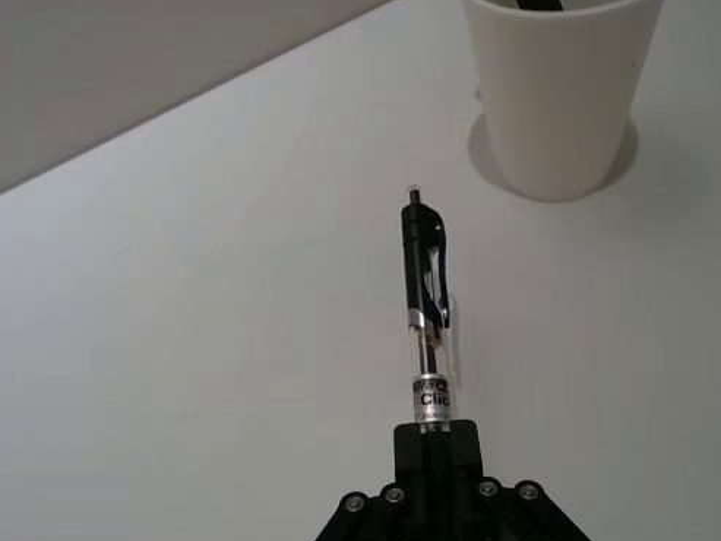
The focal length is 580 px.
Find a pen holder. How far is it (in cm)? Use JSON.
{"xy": [571, 66], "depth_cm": 22.7}
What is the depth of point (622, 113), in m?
0.266
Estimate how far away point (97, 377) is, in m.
0.264
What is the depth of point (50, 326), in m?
0.286
